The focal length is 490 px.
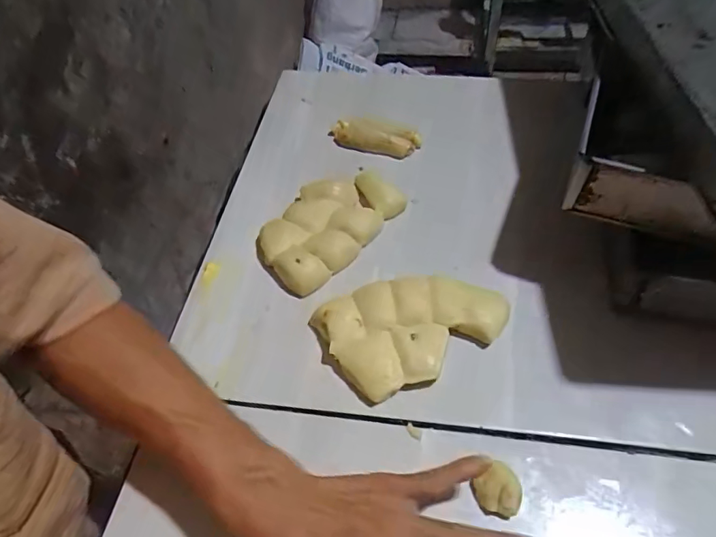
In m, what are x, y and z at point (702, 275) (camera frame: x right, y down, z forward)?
(0.263, 0.005, 0.376)

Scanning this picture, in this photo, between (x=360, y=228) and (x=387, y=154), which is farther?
(x=387, y=154)

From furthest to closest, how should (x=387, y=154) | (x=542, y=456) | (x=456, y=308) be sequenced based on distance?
(x=387, y=154), (x=456, y=308), (x=542, y=456)

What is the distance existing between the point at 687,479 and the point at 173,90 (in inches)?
43.24

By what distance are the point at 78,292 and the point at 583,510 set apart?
384mm

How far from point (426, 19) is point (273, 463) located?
267.7 cm

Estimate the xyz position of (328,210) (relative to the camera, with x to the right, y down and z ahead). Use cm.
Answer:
(-3.0, -6.0, 49.9)

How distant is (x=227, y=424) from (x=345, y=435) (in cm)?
10.5

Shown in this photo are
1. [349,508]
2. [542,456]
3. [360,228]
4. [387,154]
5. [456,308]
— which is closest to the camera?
[349,508]

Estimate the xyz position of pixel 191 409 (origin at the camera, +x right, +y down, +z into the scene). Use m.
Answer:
(-0.105, 0.089, 0.306)

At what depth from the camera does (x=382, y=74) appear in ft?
4.59

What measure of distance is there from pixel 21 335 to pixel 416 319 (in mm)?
276

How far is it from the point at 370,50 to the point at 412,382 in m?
1.87

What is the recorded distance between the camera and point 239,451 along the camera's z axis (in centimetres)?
29.4

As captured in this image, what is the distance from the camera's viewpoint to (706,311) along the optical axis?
40.6 centimetres

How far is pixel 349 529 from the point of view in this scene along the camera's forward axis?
28.2 cm

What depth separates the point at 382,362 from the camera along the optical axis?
1.252 feet

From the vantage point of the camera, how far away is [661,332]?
1.453 feet

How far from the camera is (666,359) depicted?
0.46 metres

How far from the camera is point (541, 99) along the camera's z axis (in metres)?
0.74

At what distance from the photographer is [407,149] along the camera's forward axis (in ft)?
1.85

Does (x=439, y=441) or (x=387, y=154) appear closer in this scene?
(x=439, y=441)
